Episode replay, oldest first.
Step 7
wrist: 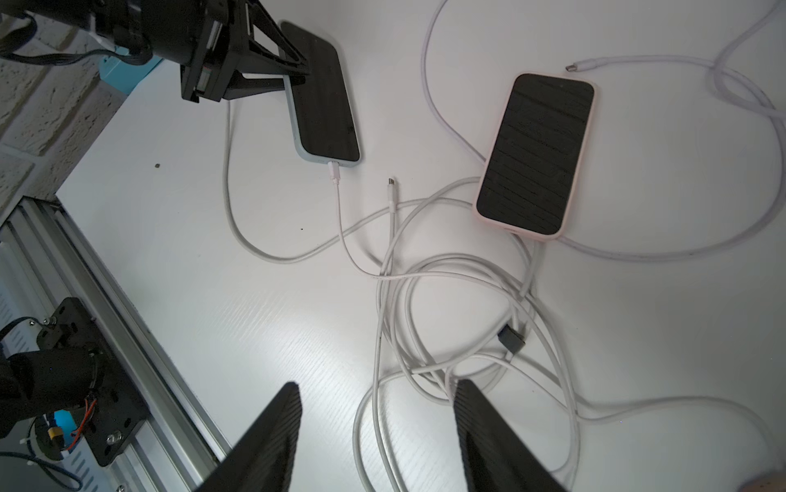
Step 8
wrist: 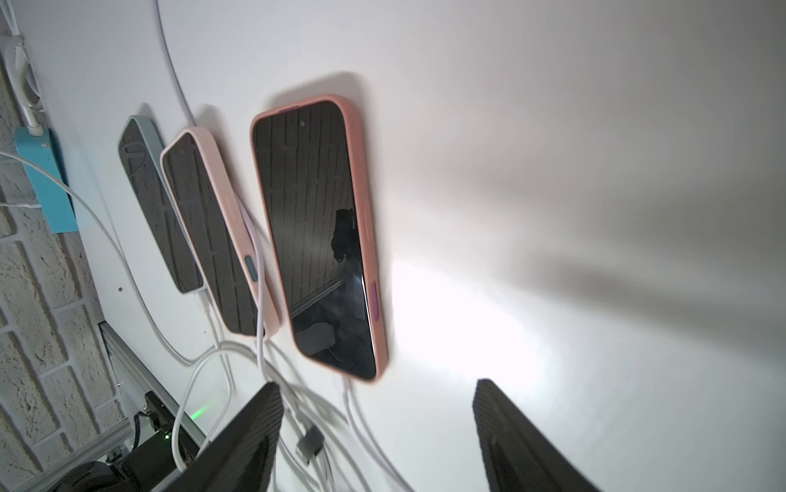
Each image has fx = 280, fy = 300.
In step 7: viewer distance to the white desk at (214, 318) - 32 cm
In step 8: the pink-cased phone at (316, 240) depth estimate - 15 cm
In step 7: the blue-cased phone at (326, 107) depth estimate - 30 cm
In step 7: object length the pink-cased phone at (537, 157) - 15 cm
